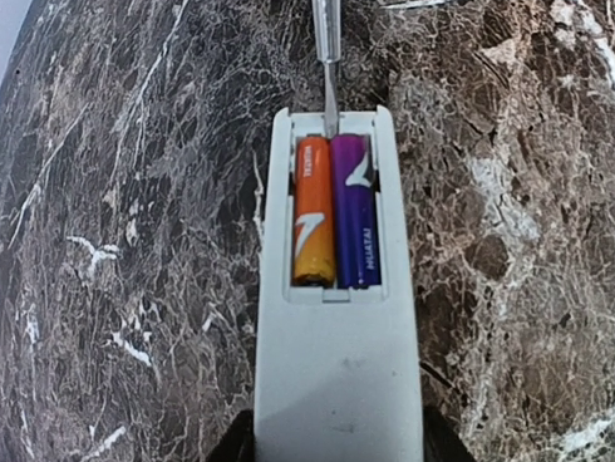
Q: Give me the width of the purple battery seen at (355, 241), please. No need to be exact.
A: 11 mm.
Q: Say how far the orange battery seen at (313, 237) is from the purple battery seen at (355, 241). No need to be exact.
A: 10 mm.
